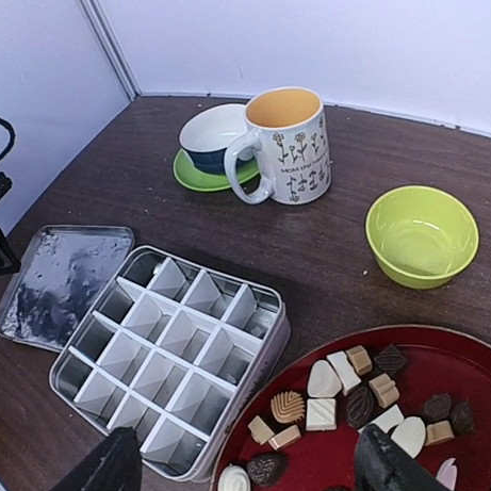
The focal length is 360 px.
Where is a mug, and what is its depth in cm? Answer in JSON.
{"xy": [288, 138], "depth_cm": 35.0}
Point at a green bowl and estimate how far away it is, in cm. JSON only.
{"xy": [422, 233], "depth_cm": 35.4}
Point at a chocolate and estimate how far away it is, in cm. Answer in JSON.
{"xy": [266, 468], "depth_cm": 25.6}
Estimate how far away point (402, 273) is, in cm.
29.4
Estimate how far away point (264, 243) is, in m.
0.416
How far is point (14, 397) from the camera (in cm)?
36.9
